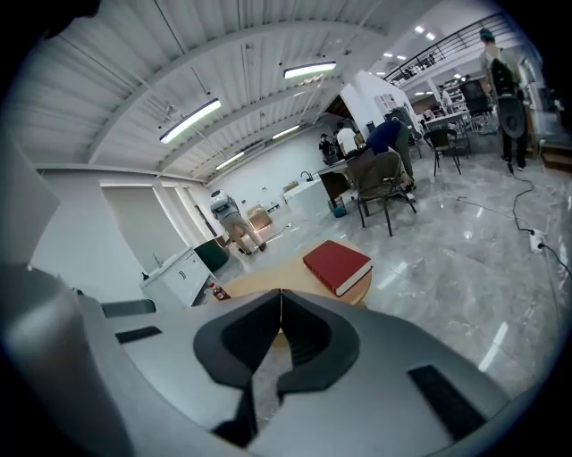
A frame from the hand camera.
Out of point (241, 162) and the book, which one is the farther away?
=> point (241, 162)
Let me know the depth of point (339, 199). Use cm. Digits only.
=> 202
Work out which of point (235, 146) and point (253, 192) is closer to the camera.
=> point (235, 146)
